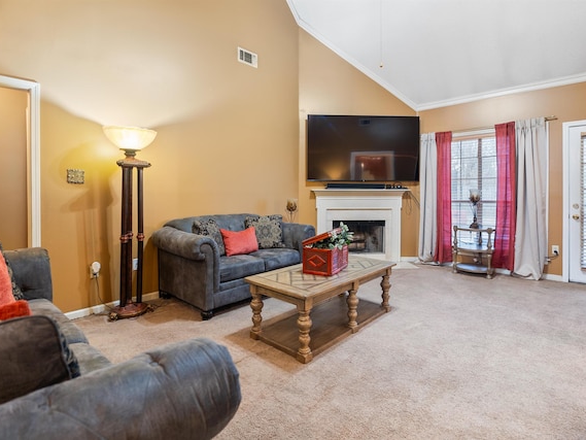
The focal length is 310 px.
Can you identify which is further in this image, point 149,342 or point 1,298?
point 149,342

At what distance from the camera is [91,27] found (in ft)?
9.46

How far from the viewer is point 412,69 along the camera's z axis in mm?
4682

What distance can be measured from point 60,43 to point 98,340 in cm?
252

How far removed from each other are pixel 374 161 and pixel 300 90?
162 cm

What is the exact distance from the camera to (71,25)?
9.12ft

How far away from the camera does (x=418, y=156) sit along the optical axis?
5110 millimetres

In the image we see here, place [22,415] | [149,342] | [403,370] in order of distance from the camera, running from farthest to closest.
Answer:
[149,342] → [403,370] → [22,415]

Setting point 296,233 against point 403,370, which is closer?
point 403,370

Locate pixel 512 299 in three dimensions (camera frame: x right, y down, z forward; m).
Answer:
(2.40, 0.87, 3.38)

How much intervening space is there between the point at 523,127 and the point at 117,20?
16.4 feet

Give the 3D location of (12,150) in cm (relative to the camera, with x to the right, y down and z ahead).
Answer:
(-294, -72, 334)

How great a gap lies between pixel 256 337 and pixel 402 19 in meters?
4.24

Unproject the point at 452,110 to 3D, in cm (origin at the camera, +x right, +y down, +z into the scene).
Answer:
(252, -172, 489)

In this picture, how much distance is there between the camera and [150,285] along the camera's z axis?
345 centimetres

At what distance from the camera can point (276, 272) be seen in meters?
2.60

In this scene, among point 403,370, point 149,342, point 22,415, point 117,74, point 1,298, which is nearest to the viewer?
point 22,415

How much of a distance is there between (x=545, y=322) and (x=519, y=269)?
1.74m

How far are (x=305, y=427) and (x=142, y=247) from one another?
7.54 feet

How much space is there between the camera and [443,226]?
4936mm

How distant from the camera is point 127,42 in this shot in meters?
3.12

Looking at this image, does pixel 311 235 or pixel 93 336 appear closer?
pixel 93 336

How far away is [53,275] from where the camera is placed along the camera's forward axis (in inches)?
110
